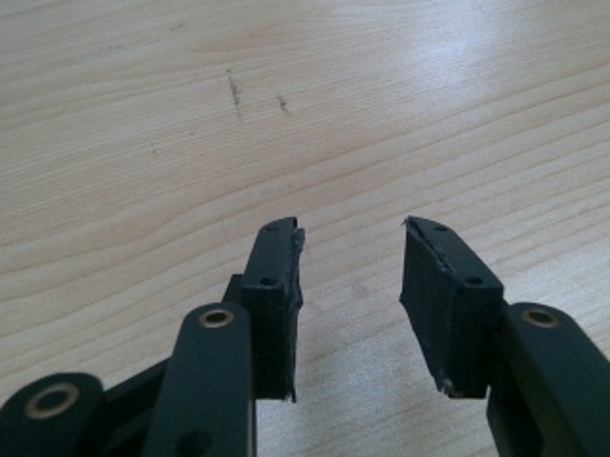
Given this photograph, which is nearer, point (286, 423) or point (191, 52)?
point (286, 423)

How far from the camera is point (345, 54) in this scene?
0.699 ft

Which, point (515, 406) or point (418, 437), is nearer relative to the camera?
point (515, 406)

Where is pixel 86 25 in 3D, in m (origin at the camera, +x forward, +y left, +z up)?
(0.259, 0.137, 0.127)

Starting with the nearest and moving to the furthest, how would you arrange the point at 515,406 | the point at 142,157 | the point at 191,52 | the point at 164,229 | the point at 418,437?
the point at 515,406 → the point at 418,437 → the point at 164,229 → the point at 142,157 → the point at 191,52

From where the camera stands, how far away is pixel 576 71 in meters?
0.188

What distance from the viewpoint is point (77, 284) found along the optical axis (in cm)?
15.8

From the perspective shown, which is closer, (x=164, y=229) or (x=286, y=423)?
(x=286, y=423)

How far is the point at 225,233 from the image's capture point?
0.162 metres

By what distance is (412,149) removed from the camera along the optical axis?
17.4cm

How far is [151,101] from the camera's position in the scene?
21.1 cm

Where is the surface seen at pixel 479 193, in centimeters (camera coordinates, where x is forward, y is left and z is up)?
(15.8, -6.7, 1.4)

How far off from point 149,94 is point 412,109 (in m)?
0.133

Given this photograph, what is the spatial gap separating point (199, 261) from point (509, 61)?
0.562 ft

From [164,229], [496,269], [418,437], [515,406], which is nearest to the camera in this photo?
[515,406]

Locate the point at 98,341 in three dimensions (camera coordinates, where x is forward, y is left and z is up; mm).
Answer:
(144, 72, -40)

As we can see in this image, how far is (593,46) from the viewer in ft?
0.642

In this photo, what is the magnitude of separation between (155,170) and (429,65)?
14.0 cm

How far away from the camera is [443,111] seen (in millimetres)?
184

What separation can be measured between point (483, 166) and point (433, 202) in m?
0.027

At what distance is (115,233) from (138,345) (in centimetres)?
5.1

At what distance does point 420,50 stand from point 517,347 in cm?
18.1

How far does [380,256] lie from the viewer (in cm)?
14.9
